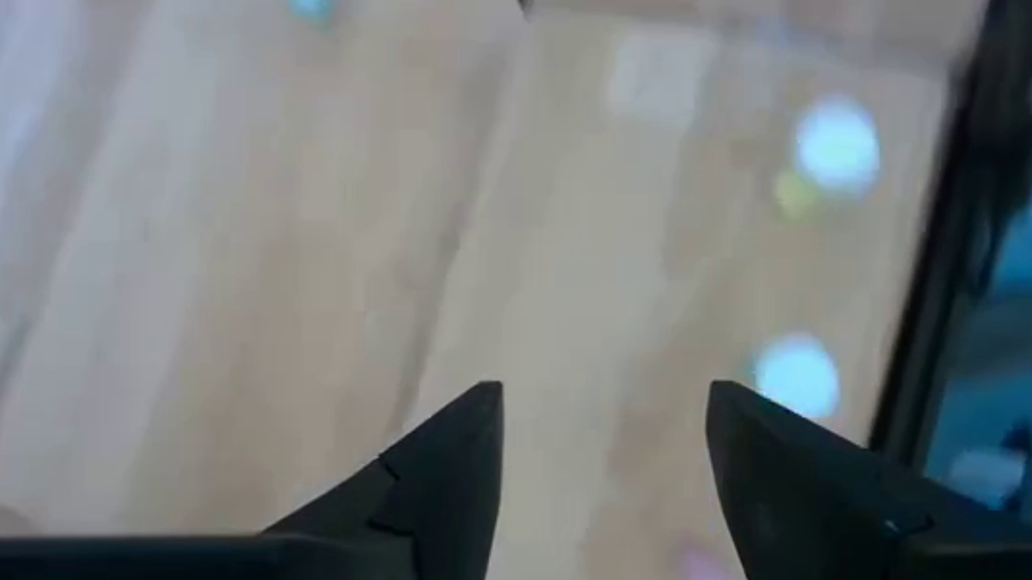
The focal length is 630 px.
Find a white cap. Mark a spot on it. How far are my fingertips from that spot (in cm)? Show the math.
Where the fingertips would meet: pixel (603, 417), depth ≈ 11.0 cm
White cap: pixel (795, 370), depth ≈ 21.3 cm
Ahead = object depth - fingertip depth = 21.3 - 11.0 = 10.3 cm
Right of the fingertips ≈ 7.5 cm
Down from the fingertips ≈ 0.2 cm
Total distance = √(ahead² + right² + down²) = √(10.3² + 7.5² + 0.2²) = 12.7 cm
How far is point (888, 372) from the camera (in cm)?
29.0
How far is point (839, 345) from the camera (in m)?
0.271
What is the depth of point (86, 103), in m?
0.395
